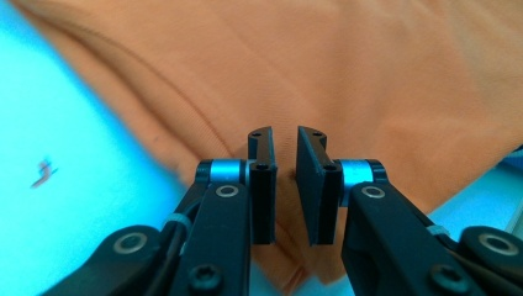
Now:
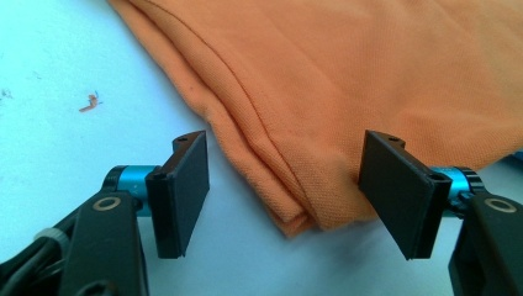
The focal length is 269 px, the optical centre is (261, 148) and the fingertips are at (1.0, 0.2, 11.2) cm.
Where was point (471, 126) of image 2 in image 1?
[452, 134]
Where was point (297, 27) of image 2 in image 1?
[264, 34]
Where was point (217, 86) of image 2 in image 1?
[187, 135]
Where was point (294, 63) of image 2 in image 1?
[265, 83]
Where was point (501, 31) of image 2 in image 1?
[473, 7]
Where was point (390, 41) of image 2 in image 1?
[364, 38]
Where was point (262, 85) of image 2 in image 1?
[235, 121]
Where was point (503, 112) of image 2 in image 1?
[481, 107]
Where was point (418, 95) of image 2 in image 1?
[397, 101]
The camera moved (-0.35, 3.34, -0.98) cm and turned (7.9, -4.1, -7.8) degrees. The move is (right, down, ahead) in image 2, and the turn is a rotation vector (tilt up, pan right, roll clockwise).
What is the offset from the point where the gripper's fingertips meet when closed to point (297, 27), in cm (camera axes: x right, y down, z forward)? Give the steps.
Match in image 1: (264, 34)
Lens distortion: small
Without the rotation = (264, 34) rotated by (-7.9, 4.1, 7.8) degrees = (295, 78)
Disparity in y = 78 - 27 = 51 px
Pixels from centre = 78 - 148 = -70 px
Depth = (focal length × move down - pixels from centre × move ahead) / disparity = (269 × 3.34 - (-70) × (-0.98)) / 51 = (898.46 - 68.6) / 51 = 829.86 / 51 = 16.3 cm
Right of the camera = (x - centre x) × depth / focal length = (297 - 261) × 16.3 / 269 = 2.2 cm
Down from the camera = (y - centre y) × depth / focal length = (27 - 148) × 16.3 / 269 = -7.3 cm
Offset = (right, down, depth) - fingertips = (2.2, -7.3, 16.3) - (1.0, 0.2, 11.2) = (1.2, -7.5, 5.1) cm
Between the fingers? no
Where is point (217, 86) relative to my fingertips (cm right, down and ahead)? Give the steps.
Match in image 1: (187, 135)
Lens distortion: small
Without the rotation = (187, 135) rotated by (-7.9, 4.1, 7.8) degrees = (207, 163)
Disparity in y = 163 - 86 = 77 px
Pixels from centre = 163 - 148 = 15 px
Depth = (focal length × move down - pixels from centre × move ahead) / disparity = (269 × 3.34 - 15 × (-0.98)) / 77 = (898.46 - (-14.7)) / 77 = 913.16 / 77 = 11.9 cm
Right of the camera = (x - centre x) × depth / focal length = (217 - 261) × 11.9 / 269 = -1.9 cm
Down from the camera = (y - centre y) × depth / focal length = (86 - 148) × 11.9 / 269 = -2.7 cm
Offset = (right, down, depth) - fingertips = (-1.9, -2.7, 11.9) - (1.0, 0.2, 11.2) = (-2.9, -2.9, 0.7) cm
Between the fingers? no
